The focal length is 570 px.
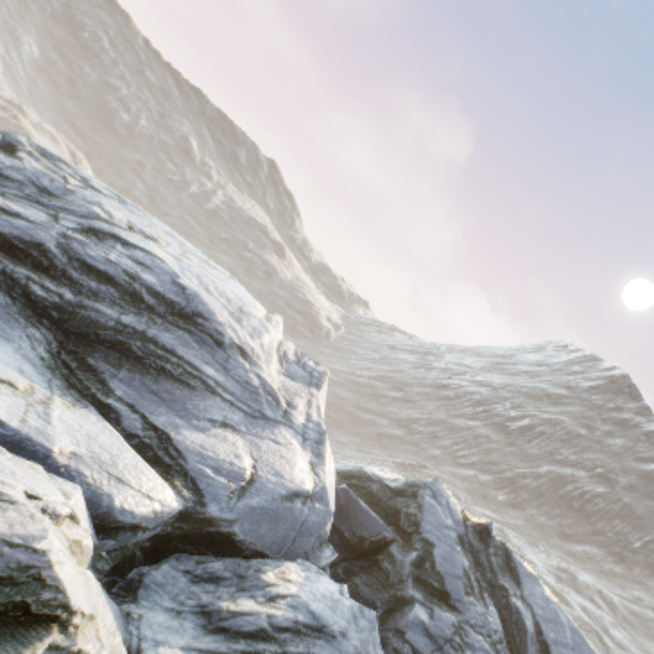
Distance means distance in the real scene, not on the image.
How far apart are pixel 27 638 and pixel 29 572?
85 centimetres

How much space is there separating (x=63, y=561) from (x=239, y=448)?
294 inches

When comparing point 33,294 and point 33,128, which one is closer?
point 33,294

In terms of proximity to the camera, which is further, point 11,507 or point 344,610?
point 344,610

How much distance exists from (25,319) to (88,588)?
24.9ft

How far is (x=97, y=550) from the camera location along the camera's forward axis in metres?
11.1

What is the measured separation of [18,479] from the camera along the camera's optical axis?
29.5ft

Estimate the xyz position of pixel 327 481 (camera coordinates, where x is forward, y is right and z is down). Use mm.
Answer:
(16844, 70, 4682)

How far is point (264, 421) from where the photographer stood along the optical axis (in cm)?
1720

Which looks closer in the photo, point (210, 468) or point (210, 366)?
point (210, 468)

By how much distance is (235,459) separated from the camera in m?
14.9

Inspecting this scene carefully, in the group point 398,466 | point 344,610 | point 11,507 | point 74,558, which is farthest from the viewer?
point 398,466

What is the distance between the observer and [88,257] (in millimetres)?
16588

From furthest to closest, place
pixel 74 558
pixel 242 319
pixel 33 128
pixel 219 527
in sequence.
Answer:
pixel 33 128 > pixel 242 319 > pixel 219 527 > pixel 74 558

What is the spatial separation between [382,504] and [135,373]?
11.1 meters

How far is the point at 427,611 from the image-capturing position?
1653 centimetres

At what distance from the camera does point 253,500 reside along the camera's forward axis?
13909 mm

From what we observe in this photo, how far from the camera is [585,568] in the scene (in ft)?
218

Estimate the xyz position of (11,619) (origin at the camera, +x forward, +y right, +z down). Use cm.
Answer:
(760, -399, 381)

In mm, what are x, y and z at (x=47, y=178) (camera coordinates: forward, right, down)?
(19813, -8187, -4227)

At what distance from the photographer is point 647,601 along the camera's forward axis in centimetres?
6256

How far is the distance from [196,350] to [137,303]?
194 centimetres

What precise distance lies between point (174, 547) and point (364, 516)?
320 inches
